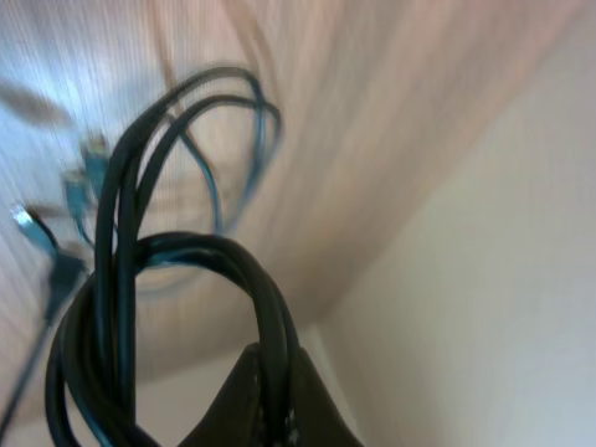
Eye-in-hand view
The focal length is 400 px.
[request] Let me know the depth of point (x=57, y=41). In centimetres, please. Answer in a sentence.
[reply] From the lens, point (x=57, y=41) is about 19.3 centimeters away.
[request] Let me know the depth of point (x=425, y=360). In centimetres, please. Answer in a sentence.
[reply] From the lens, point (x=425, y=360) is about 63.6 centimeters away.
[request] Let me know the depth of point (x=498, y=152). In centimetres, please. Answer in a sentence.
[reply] From the lens, point (x=498, y=152) is about 44.9 centimeters away.
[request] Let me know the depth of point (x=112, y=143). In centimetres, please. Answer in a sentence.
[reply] From the lens, point (x=112, y=143) is about 26.0 centimeters away.
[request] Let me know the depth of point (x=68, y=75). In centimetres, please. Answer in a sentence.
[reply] From the lens, point (x=68, y=75) is about 21.0 centimeters away.
